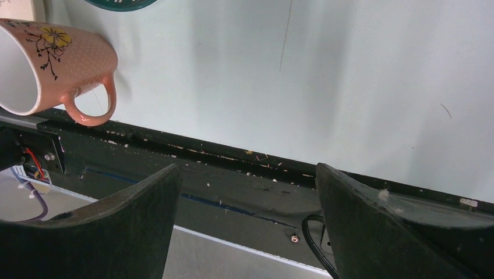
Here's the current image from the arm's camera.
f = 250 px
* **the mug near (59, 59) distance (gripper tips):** 0.205m.
